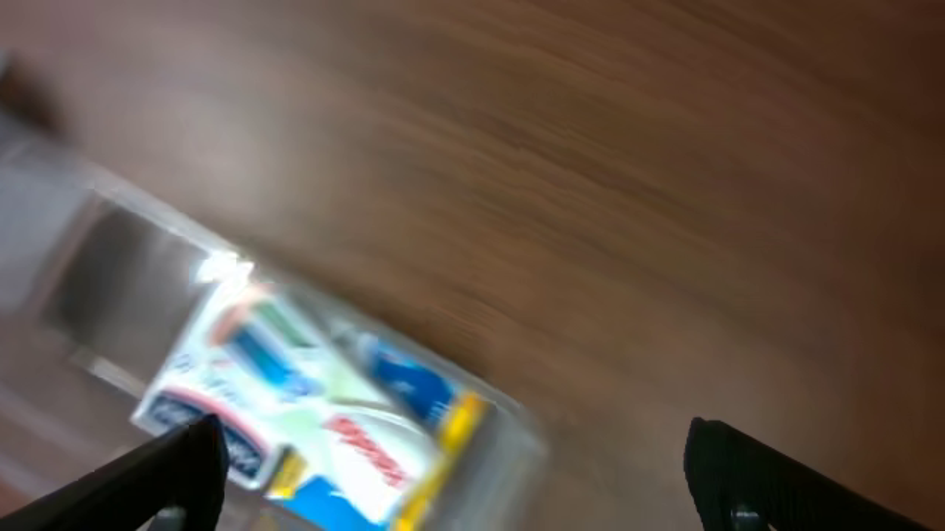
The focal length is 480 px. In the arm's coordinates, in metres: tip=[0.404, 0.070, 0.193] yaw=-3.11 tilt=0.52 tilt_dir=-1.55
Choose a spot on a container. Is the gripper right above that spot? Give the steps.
Container: at (89, 280)
Spot straight below the gripper: (467, 348)
Gap right in the image ≈ -0.247 m
Gap up in the image ≈ 0.042 m
Image right, in the arm's axes = (cos(yaw), sin(yaw)) = (cos(-3.11), sin(-3.11)) = (-1.000, -0.032)
Image up, in the arm's axes = (-sin(yaw), cos(yaw)) = (0.032, -1.000)
Move = gap right · image right + gap up · image up = -0.247 · (-1.000, -0.032) + 0.042 · (0.032, -1.000) = (0.248, -0.034) m
New position = tip + move = (0.404, 0.070) + (0.248, -0.034) = (0.652, 0.036) m
Distance to move = √(0.248² + (-0.034)²) = 0.250 m
Lined up (within 0.02 m)? 0.250 ≥ 0.02, so no
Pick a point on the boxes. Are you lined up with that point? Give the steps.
Boxes: at (303, 413)
Spot straight below the gripper: (467, 348)
Gap right in the image ≈ -0.081 m
Gap up in the image ≈ -0.026 m
Image right, in the arm's axes = (cos(yaw), sin(yaw)) = (cos(-3.11), sin(-3.11)) = (-1.000, -0.032)
Image up, in the arm's axes = (-sin(yaw), cos(yaw)) = (0.032, -1.000)
Move = gap right · image right + gap up · image up = -0.081 · (-1.000, -0.032) + (-0.026) · (0.032, -1.000) = (0.080, 0.029) m
New position = tip + move = (0.404, 0.070) + (0.080, 0.029) = (0.484, 0.099) m
Distance to move = √(0.080² + 0.029²) = 0.085 m
Lined up (within 0.02 m)? 0.085 ≥ 0.02, so no
